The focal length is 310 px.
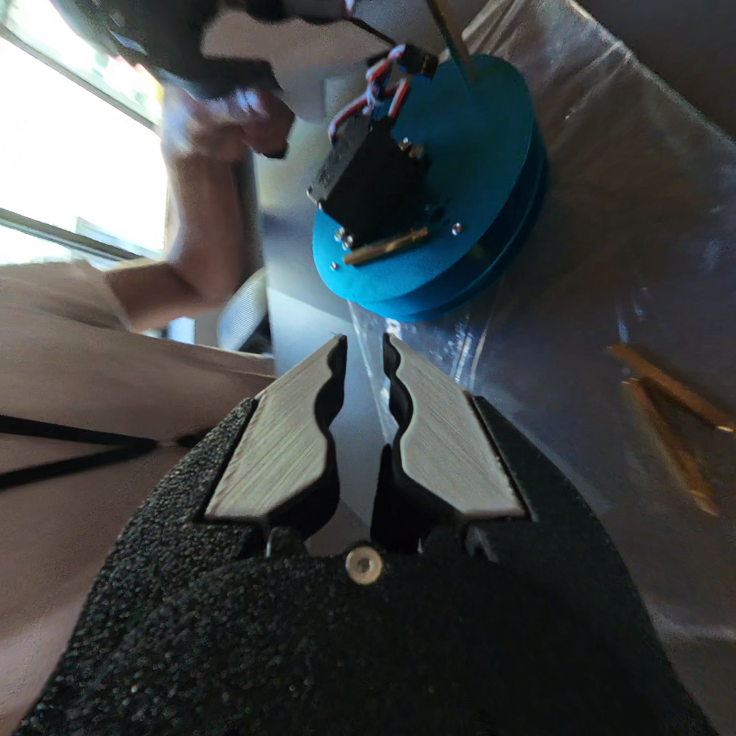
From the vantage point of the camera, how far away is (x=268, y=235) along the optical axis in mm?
318

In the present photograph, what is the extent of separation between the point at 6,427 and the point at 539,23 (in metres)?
0.42

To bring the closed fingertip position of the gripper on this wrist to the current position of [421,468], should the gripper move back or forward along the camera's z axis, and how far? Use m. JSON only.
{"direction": "back", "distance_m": 0.080}

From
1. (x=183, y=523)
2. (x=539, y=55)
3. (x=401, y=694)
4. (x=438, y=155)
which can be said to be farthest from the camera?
(x=539, y=55)

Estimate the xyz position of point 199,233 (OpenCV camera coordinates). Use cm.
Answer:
(-19.1, -15.3, 35.0)

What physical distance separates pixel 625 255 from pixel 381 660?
156 millimetres

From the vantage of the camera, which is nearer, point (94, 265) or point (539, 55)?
point (539, 55)

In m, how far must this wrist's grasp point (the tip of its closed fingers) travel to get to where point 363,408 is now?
0.07

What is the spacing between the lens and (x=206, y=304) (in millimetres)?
425

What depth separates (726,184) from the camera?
10.8cm

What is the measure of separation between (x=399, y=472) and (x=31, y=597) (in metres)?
0.29

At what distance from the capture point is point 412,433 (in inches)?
3.23

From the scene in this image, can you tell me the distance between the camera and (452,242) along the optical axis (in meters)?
0.13

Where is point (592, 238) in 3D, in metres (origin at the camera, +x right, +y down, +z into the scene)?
(0.096, -0.055, 0.132)

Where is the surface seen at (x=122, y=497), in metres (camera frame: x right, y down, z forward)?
(-0.204, 0.108, 0.257)

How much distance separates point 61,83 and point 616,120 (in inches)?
120.69

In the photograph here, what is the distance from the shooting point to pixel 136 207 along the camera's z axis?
1.98 meters

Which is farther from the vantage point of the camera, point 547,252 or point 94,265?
point 94,265

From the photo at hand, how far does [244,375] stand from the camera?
0.38 meters

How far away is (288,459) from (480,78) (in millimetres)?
167

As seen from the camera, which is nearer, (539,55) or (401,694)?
(401,694)

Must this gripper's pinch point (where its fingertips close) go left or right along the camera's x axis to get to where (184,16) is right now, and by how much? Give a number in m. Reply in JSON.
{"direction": "left", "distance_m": 0.096}

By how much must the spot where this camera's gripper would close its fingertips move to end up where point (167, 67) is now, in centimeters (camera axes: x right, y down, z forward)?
(-10.8, -14.8, 1.5)

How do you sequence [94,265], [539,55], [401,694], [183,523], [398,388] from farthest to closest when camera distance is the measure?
[94,265] > [539,55] > [398,388] > [183,523] > [401,694]

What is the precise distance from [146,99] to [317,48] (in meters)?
3.27

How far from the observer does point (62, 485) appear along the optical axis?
237mm

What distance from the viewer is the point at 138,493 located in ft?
0.87
